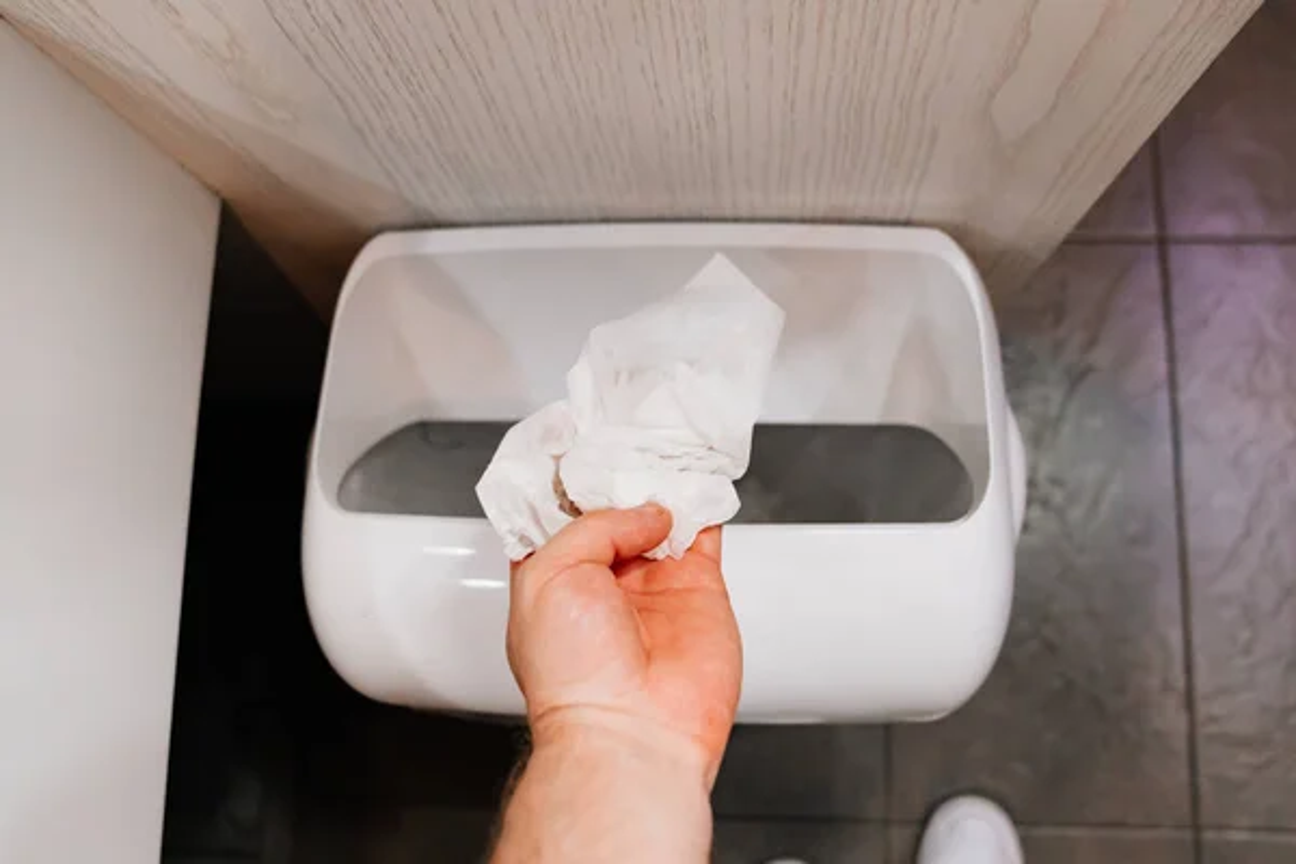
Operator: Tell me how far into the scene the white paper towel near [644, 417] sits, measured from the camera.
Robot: 68.3 centimeters
